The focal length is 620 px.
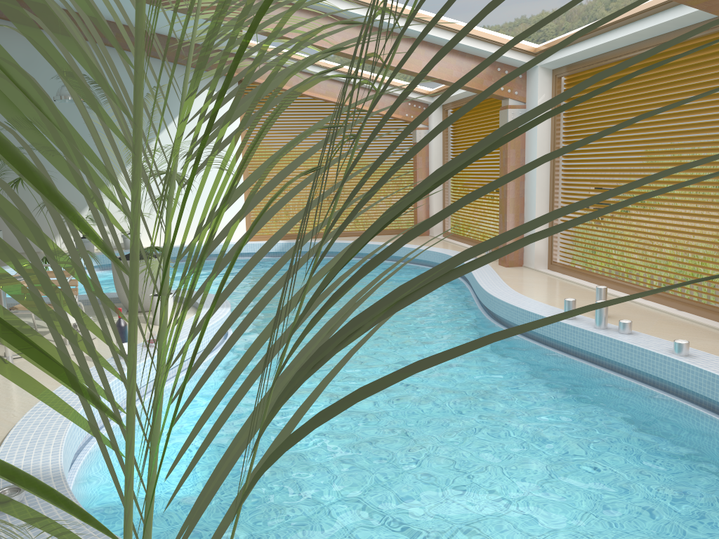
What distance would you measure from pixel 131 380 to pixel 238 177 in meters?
0.14

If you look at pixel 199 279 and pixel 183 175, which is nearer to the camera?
pixel 183 175

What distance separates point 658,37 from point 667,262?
10.0 metres

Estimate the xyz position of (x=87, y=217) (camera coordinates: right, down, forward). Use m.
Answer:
(-5.56, -1.07, 12.73)

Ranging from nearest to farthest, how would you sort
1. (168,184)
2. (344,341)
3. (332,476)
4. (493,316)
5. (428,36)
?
(344,341), (168,184), (332,476), (493,316), (428,36)

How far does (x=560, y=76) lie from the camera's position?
9054mm

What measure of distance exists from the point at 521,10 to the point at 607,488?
1699cm

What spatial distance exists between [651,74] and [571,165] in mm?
2099

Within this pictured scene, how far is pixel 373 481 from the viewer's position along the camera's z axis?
12.4 feet

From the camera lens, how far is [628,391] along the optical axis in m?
5.18

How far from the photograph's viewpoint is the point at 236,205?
14.2 meters

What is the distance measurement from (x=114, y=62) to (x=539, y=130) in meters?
9.13

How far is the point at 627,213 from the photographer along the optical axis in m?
8.04

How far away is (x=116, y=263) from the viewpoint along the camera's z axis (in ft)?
1.04

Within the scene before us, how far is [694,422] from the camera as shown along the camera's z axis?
4.53 m

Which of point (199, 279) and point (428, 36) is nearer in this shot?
point (428, 36)

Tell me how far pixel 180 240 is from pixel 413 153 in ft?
47.3

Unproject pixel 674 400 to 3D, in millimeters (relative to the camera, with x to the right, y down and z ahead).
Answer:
(2507, 1043, 4957)

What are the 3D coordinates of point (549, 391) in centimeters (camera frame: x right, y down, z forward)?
(159, 102, 523)

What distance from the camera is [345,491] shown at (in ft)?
12.1

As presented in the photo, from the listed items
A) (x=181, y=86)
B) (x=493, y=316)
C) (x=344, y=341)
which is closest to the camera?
(x=344, y=341)

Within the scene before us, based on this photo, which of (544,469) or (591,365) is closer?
(544,469)

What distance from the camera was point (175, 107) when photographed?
44.7 feet
